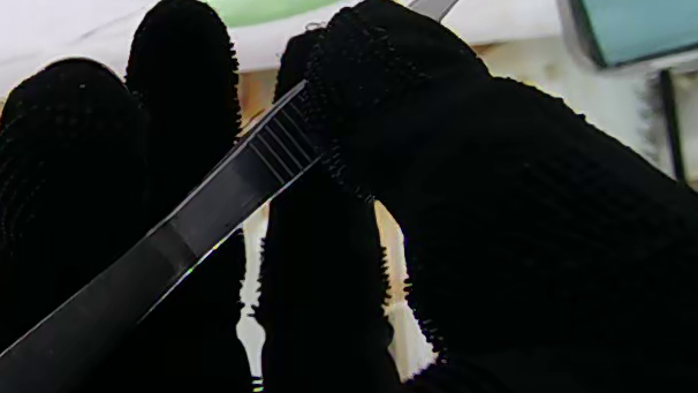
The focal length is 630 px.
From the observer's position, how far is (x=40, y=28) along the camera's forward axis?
0.908 ft

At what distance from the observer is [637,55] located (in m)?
0.32

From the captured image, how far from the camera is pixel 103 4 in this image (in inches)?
10.51

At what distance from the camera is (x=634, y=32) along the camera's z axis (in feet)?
1.03

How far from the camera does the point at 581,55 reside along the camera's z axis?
0.33m

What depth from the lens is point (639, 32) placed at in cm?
31.5
